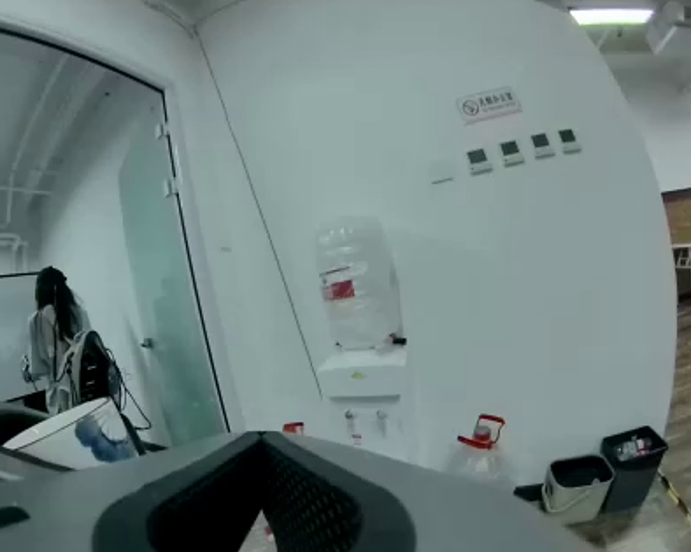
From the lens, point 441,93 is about 101 centimetres away.
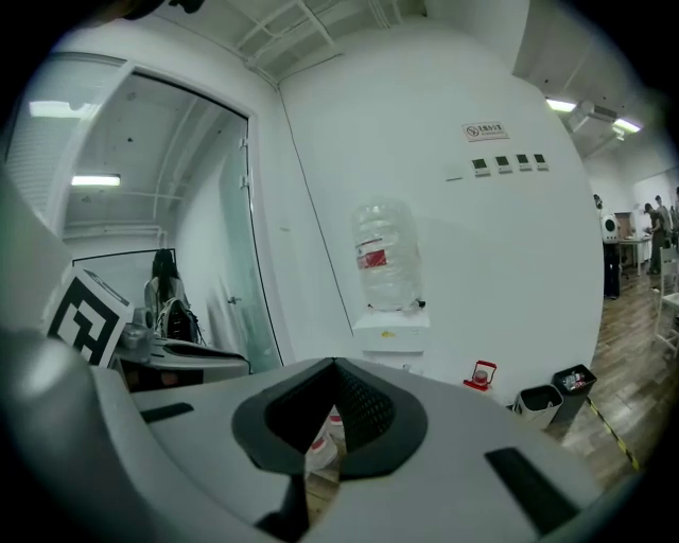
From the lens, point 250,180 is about 79 centimetres away.
